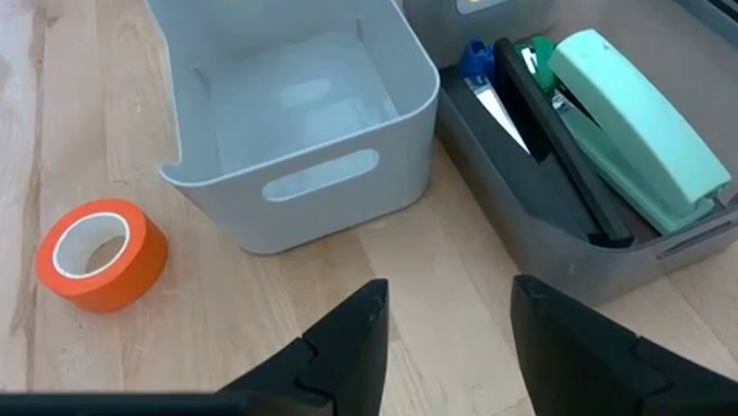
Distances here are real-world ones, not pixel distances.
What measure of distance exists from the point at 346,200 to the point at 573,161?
121 mm

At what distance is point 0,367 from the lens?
0.876 feet

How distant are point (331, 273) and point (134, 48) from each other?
0.938 feet

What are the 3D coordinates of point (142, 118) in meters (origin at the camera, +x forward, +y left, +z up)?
(0.363, 0.167, 0.066)

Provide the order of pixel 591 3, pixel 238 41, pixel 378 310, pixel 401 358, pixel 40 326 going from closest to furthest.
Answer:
1. pixel 378 310
2. pixel 401 358
3. pixel 40 326
4. pixel 591 3
5. pixel 238 41

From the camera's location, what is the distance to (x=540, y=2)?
1.004 feet

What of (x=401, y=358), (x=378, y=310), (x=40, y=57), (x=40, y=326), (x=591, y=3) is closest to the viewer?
(x=378, y=310)

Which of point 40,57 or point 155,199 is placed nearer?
point 155,199

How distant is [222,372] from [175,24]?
23.2 centimetres

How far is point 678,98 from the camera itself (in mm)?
271

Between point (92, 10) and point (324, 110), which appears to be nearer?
point (324, 110)

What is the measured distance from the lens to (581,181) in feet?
0.763

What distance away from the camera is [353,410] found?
0.068 metres

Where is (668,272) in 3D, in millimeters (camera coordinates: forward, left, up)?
(229, -153, -33)

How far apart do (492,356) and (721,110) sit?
18.7 centimetres

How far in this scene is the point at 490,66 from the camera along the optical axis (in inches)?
11.60

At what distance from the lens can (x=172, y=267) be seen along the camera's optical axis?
0.286 meters

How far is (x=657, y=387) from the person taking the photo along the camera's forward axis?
0.056 metres

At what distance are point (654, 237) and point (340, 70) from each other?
0.787 feet

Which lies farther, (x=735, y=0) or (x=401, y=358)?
(x=735, y=0)

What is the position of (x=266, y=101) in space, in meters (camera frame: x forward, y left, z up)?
(0.351, 0.074, 0.077)

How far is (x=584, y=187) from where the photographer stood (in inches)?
9.07

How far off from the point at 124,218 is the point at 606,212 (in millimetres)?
262
